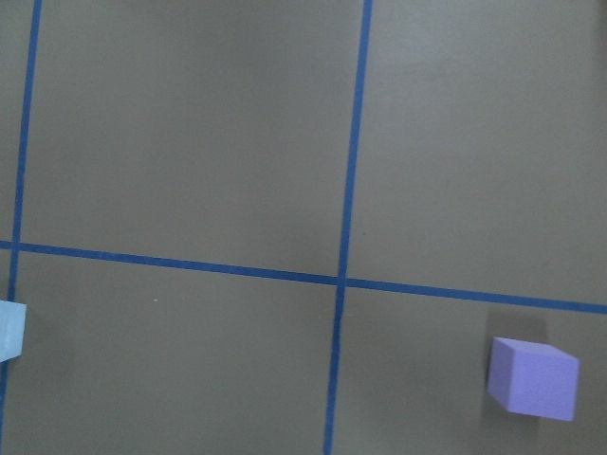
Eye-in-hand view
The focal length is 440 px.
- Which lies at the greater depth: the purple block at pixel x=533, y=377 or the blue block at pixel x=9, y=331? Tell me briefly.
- The blue block lies farther out.
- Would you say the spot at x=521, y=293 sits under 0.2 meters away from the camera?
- no
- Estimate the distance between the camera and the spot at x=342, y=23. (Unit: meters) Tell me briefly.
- Estimated at 0.502 meters.
